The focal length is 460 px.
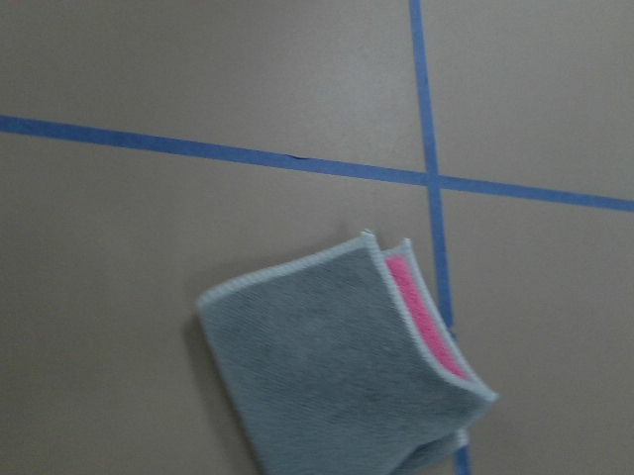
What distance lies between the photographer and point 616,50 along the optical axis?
0.423 m

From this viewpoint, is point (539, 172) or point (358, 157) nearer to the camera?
point (358, 157)

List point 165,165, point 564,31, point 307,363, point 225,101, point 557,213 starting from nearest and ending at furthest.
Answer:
point 307,363, point 165,165, point 225,101, point 557,213, point 564,31

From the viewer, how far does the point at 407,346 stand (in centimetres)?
25.3

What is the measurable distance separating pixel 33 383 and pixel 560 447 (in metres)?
0.306

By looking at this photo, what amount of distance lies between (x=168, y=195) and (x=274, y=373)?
118mm

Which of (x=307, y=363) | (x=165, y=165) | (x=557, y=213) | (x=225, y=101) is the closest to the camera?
(x=307, y=363)

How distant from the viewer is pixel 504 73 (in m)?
0.372

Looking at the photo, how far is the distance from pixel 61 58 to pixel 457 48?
28.2cm

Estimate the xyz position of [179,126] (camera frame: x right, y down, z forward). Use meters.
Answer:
(-0.084, -0.069, 0.280)

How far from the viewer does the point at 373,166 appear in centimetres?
31.1

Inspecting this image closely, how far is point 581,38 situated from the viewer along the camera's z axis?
0.413 metres

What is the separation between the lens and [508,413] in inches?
11.22

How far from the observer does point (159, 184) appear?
26.7 cm

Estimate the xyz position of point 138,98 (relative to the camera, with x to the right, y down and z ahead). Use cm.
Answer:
(-10.8, -8.5, 27.7)

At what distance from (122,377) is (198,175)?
0.392ft

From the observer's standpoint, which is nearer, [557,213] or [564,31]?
[557,213]

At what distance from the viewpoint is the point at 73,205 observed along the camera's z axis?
0.821 ft

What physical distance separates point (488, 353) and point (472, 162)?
0.447 ft

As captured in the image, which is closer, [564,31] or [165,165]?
[165,165]

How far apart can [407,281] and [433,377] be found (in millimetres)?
60

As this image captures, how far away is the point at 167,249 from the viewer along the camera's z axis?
0.258 metres

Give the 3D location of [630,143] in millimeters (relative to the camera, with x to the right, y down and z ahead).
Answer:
(268, -82, 391)
